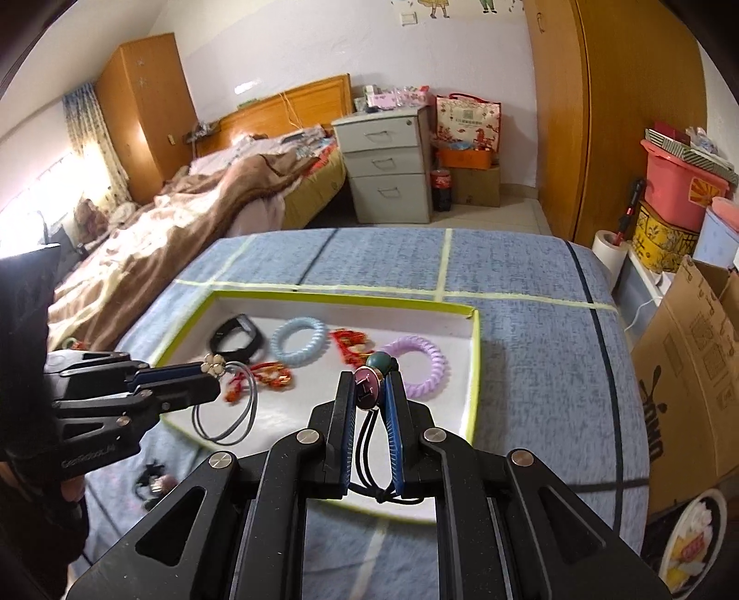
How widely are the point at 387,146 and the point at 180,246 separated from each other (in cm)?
94.8

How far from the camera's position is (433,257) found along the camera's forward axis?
302mm

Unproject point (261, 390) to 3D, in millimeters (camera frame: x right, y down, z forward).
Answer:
(-88, 67, 217)

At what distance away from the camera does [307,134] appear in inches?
53.06

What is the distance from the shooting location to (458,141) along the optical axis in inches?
49.11

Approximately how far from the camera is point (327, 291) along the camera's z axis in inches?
11.69

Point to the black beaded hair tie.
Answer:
(370, 383)

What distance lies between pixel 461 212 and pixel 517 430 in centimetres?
143.9

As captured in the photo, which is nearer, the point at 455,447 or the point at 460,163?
the point at 455,447

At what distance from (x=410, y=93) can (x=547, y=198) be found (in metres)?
0.880

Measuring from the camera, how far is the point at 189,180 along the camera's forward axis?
4.911 feet

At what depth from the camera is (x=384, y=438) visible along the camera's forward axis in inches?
6.88

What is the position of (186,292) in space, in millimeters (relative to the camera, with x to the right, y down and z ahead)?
(-272, -27, 365)

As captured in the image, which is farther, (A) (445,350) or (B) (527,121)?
(B) (527,121)

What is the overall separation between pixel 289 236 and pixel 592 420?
1.414 ft

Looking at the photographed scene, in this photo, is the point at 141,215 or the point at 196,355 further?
the point at 141,215

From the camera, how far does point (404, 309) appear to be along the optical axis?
224mm

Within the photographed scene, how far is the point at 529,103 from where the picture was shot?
105.7 cm
